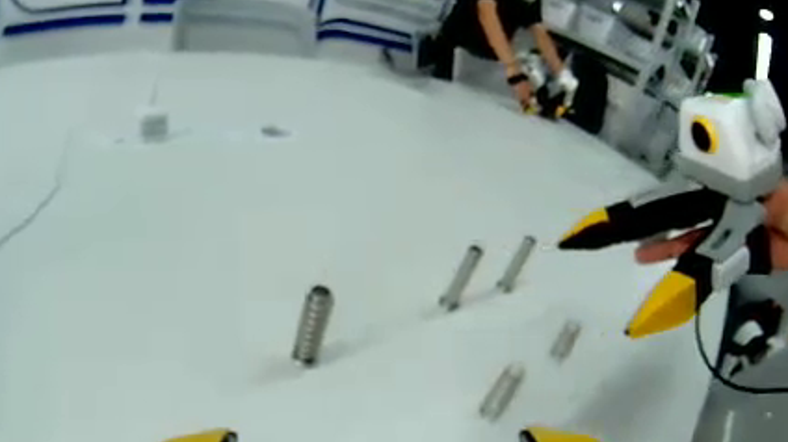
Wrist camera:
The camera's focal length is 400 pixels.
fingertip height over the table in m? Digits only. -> 0.086
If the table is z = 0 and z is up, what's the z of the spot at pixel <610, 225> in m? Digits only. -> 0.112
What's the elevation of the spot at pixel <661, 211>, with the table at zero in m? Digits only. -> 0.143
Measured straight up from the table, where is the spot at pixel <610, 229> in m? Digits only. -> 0.108
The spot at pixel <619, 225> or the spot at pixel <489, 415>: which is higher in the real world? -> spot at pixel <619, 225>
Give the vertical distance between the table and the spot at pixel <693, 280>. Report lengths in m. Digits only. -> 0.135
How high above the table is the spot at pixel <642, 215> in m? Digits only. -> 0.131
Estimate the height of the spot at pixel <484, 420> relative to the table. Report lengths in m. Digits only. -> 0.000
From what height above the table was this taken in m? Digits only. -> 0.196
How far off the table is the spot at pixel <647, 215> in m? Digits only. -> 0.133
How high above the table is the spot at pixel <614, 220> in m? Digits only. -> 0.116
